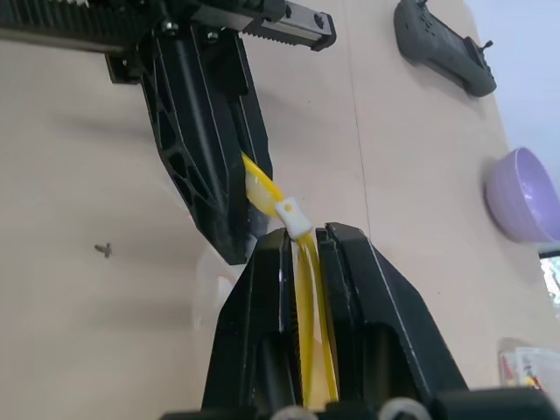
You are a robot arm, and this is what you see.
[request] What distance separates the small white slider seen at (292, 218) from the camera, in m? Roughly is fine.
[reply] 0.09
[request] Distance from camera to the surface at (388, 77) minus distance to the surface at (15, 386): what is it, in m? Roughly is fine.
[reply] 0.24
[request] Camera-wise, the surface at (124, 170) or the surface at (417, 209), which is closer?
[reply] surface at (124, 170)
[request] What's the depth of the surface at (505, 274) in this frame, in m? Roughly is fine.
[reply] 0.38
